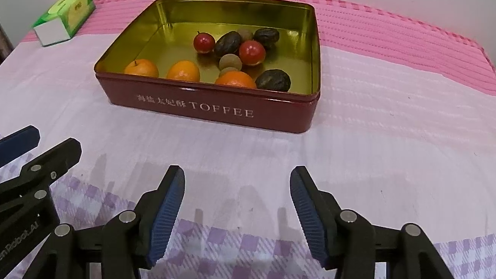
Does the reddish fruit at (x=251, y=52) fit in 2 cm of space side to side? No.
Measure how far the dark brown fruit at (x=266, y=37) and the reddish fruit at (x=251, y=52) are from each other. In cm, please. Round it. Just about 4 cm.
Where along the depth axis is the green tissue box, counting from the camera? In cm, please. Round it. 34 cm from the camera.
